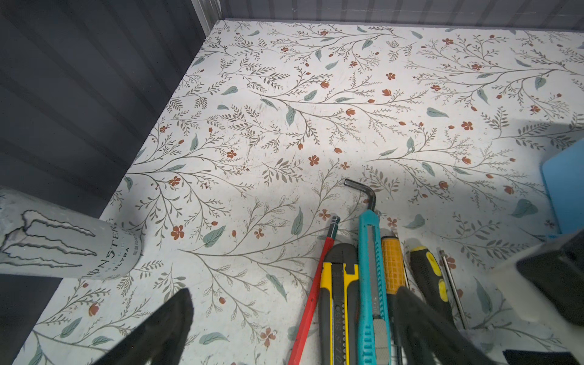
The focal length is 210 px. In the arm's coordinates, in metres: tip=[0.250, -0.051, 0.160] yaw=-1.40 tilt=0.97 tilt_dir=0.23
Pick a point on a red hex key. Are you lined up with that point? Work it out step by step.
Red hex key: pixel (313, 294)
Where the gripper would land if lowered straight down: (301, 302)
Error right in the image ≈ 0.014 m
Error up in the image ≈ 0.008 m
Image right, in the arm's axes = (cos(yaw), sin(yaw)) = (cos(-1.40), sin(-1.40)) = (0.170, -0.985)
Image up, in the arm's axes = (-sin(yaw), cos(yaw)) = (0.985, 0.170)
Move = error right × image right + error up × image up = 0.014 × (0.170, -0.985) + 0.008 × (0.985, 0.170) = (0.010, -0.012) m
New position = tip + move = (0.250, -0.051) + (0.010, -0.012) = (0.260, -0.063) m
Length of the move = √(0.010² + (-0.012)²) = 0.016 m
Lined up (within 0.02 m)? 0.016 < 0.02, so yes
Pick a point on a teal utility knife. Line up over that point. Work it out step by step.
Teal utility knife: pixel (370, 268)
Where the gripper would land if lowered straight down: (301, 302)
Error right in the image ≈ 0.076 m
Error up in the image ≈ 0.030 m
Image right, in the arm's axes = (cos(yaw), sin(yaw)) = (cos(-1.40), sin(-1.40)) = (0.170, -0.985)
Image up, in the arm's axes = (-sin(yaw), cos(yaw)) = (0.985, 0.170)
Move = error right × image right + error up × image up = 0.076 × (0.170, -0.985) + 0.030 × (0.985, 0.170) = (0.042, -0.070) m
New position = tip + move = (0.250, -0.051) + (0.042, -0.070) = (0.292, -0.121) m
Length of the move = √(0.042² + (-0.070)²) = 0.082 m
Lined up already (within 0.02 m)? 0.082 ≥ 0.02, so no
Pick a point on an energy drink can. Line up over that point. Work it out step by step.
Energy drink can: pixel (63, 243)
Where the gripper would land if lowered straight down: (301, 302)
Error right in the image ≈ -0.202 m
Error up in the image ≈ 0.044 m
Image right, in the arm's axes = (cos(yaw), sin(yaw)) = (cos(-1.40), sin(-1.40)) = (0.170, -0.985)
Image up, in the arm's axes = (-sin(yaw), cos(yaw)) = (0.985, 0.170)
Move = error right × image right + error up × image up = -0.202 × (0.170, -0.985) + 0.044 × (0.985, 0.170) = (0.009, 0.206) m
New position = tip + move = (0.250, -0.051) + (0.009, 0.206) = (0.259, 0.155) m
Length of the move = √(0.009² + 0.206²) = 0.206 m
Lined up already (within 0.02 m)? 0.206 ≥ 0.02, so no
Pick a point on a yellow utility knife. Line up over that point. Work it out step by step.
Yellow utility knife: pixel (338, 300)
Where the gripper would land if lowered straight down: (301, 302)
Error right in the image ≈ 0.038 m
Error up in the image ≈ 0.002 m
Image right, in the arm's axes = (cos(yaw), sin(yaw)) = (cos(-1.40), sin(-1.40)) = (0.170, -0.985)
Image up, in the arm's axes = (-sin(yaw), cos(yaw)) = (0.985, 0.170)
Move = error right × image right + error up × image up = 0.038 × (0.170, -0.985) + 0.002 × (0.985, 0.170) = (0.008, -0.037) m
New position = tip + move = (0.250, -0.051) + (0.008, -0.037) = (0.258, -0.088) m
Length of the move = √(0.008² + (-0.037)²) = 0.038 m
Lined up already (within 0.02 m)? 0.038 ≥ 0.02, so no
